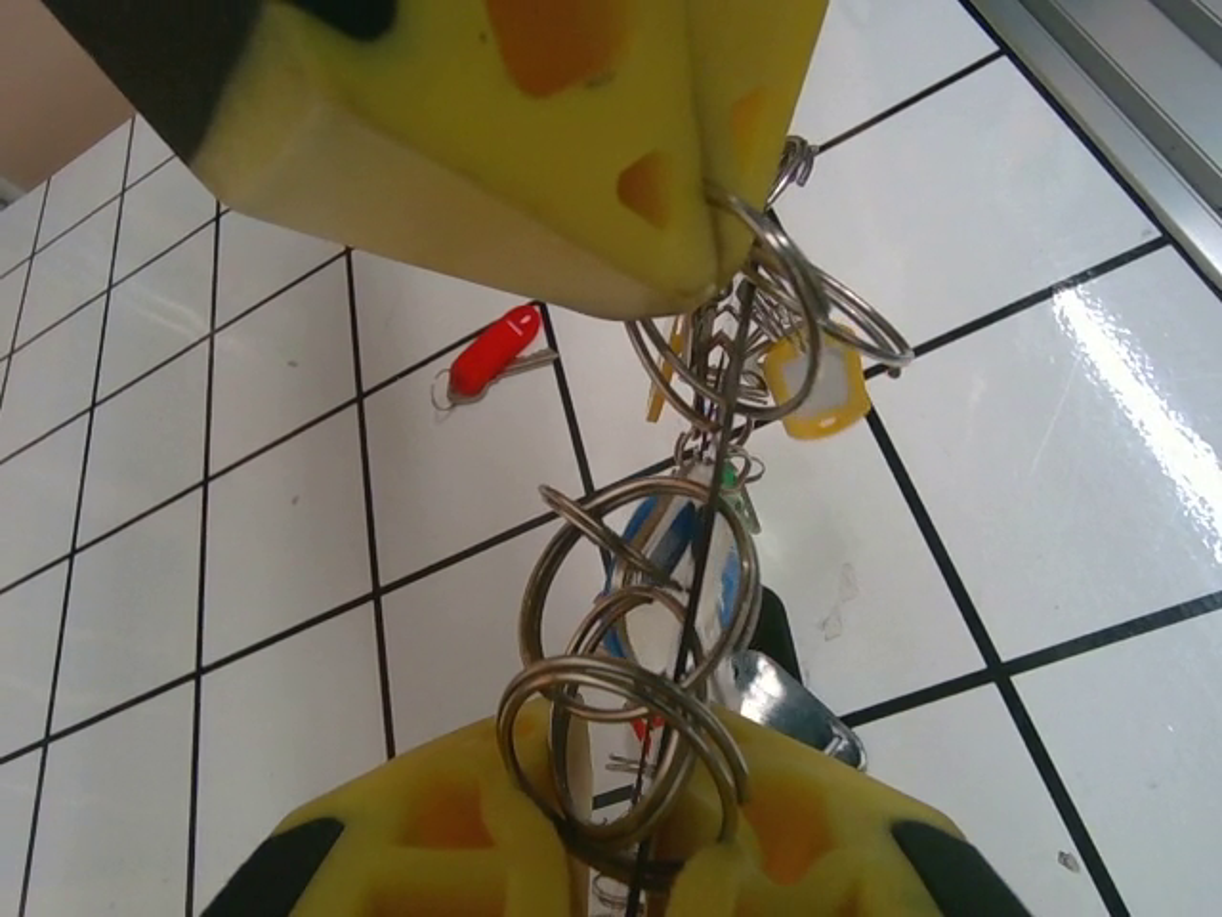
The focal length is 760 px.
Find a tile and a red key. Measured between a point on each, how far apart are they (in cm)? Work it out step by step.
Tile: at (1058, 438), depth ≈ 21.6 cm
Red key: at (499, 344), depth ≈ 32.1 cm
Gap across the image ≈ 18.1 cm
Depth gap = 32.1 - 21.6 = 10.5 cm
Straight-line distance = √(gap across the image² + depth gap²) = √(18.1² + 10.5²) = 20.9 cm
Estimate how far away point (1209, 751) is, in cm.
17.6
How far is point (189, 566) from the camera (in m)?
0.361
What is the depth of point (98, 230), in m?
0.551
